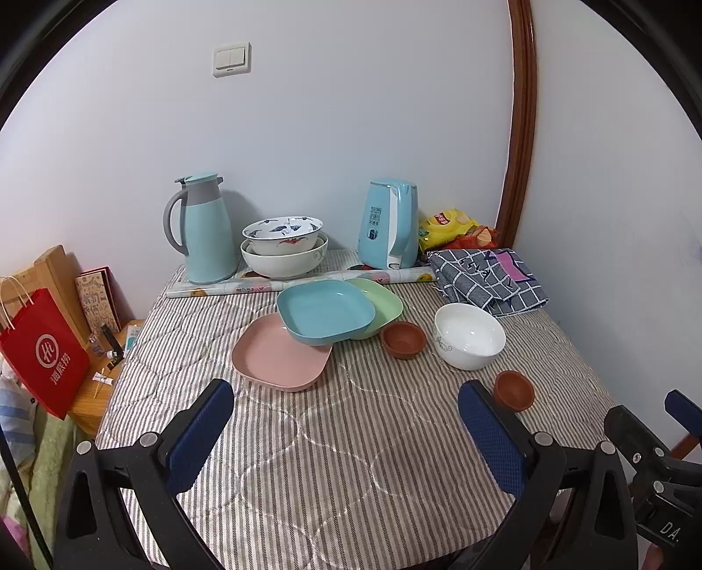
camera-to-blue plate at column 324, row 308 distance:
45.0 centimeters
camera-to-green plate at column 381, row 302 distance:
51.2 centimeters
camera-to-spot at pixel column 335, row 257 distance:
68.3 centimeters
camera-to-checked cloth at column 487, row 279 distance:
55.0 centimeters
camera-to-blue thermos jug at column 204, row 228 distance:
49.7 centimeters
camera-to-pink plate at column 283, row 358 distance:
39.6 centimeters
the white bowl at column 469, row 336 vs the blue kettle at column 388, row 223 closest:
the white bowl
